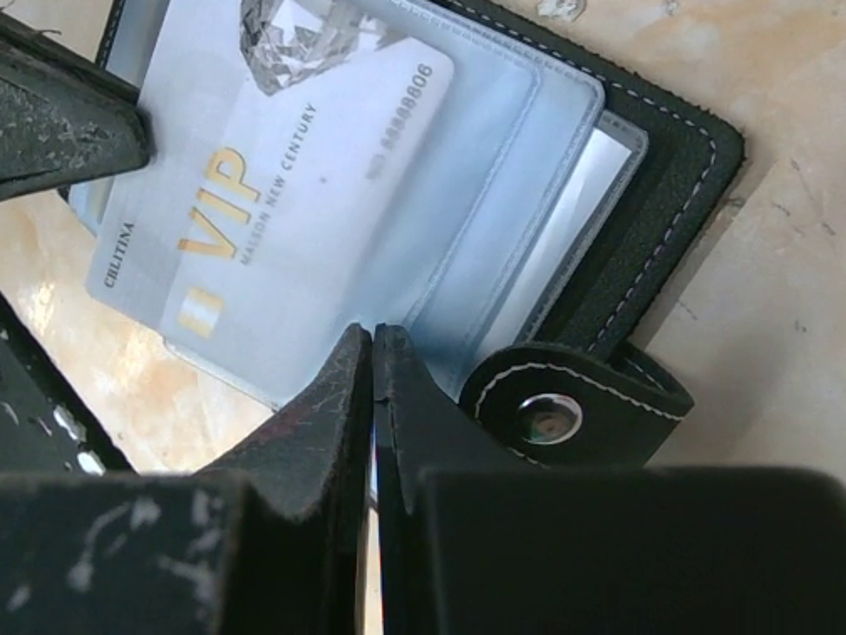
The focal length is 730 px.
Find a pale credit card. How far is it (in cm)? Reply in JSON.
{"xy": [292, 91], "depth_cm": 13.9}
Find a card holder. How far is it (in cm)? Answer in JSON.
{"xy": [593, 275], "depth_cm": 12.7}
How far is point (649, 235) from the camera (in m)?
0.122
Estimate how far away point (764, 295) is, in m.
0.118
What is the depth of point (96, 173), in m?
0.144
